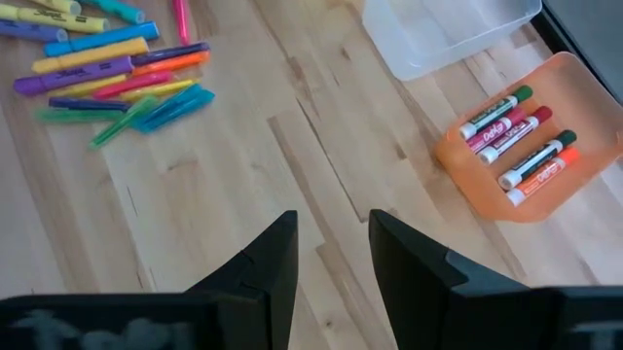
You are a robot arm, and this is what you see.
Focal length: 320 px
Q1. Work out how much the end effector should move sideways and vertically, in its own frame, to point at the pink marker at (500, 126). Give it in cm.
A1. 21.7 cm to the right, 2.5 cm down

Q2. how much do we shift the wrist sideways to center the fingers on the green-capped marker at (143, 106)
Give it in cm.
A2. 19.4 cm to the left

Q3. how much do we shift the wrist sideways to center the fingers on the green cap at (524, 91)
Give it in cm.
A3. 25.6 cm to the right

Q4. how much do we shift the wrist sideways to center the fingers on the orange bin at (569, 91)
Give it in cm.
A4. 30.5 cm to the right

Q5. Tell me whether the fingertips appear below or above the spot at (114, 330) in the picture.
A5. above

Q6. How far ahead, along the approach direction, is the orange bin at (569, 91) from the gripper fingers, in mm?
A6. approximately 298 mm

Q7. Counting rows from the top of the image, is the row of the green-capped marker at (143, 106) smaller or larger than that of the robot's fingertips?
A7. smaller

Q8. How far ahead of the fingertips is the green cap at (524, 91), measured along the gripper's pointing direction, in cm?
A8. approximately 30.8 cm

